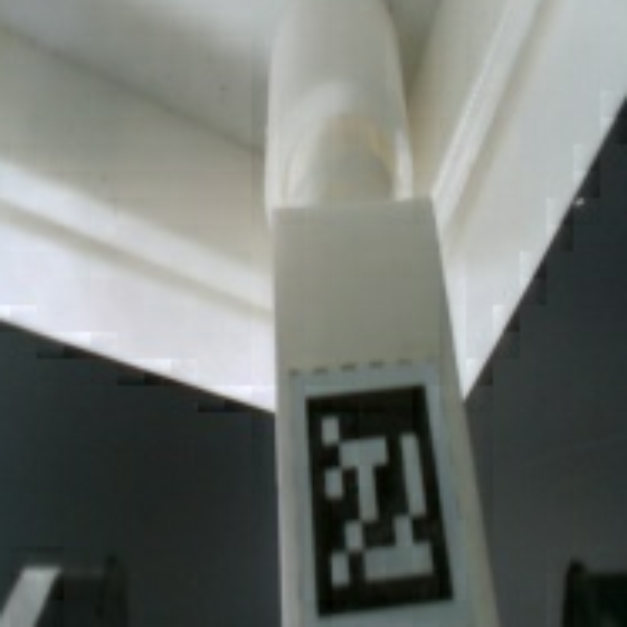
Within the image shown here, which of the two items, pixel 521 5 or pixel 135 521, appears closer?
pixel 521 5

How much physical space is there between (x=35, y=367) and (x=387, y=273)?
0.143 m

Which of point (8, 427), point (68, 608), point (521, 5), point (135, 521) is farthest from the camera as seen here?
point (135, 521)

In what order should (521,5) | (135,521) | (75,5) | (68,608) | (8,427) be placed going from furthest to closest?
(135,521), (8,427), (75,5), (521,5), (68,608)

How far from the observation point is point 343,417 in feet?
0.288

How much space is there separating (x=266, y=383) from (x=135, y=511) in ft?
0.348

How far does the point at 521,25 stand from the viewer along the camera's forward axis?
102 mm

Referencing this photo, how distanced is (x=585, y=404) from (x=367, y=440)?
5.72 inches

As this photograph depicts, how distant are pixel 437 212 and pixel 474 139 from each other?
0.042 ft

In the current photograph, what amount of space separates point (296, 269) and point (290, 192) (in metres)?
0.018

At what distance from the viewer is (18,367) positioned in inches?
7.32

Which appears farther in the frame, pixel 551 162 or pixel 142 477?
pixel 142 477

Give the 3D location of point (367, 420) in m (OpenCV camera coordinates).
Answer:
(0.009, 0.010, 0.088)

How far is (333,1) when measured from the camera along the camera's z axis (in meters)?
0.122

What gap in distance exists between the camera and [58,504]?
0.732ft

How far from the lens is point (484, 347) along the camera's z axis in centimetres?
14.0

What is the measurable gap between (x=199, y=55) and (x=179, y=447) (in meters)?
0.100

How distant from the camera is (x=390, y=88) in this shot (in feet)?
0.389

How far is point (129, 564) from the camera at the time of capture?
0.245m

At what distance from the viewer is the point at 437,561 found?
0.263ft

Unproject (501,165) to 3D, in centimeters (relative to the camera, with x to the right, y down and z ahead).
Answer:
(4.1, -1.8, 11.6)

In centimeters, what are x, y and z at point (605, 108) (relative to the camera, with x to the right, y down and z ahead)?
(6.0, -2.4, 10.9)

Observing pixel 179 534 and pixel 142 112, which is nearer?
pixel 142 112
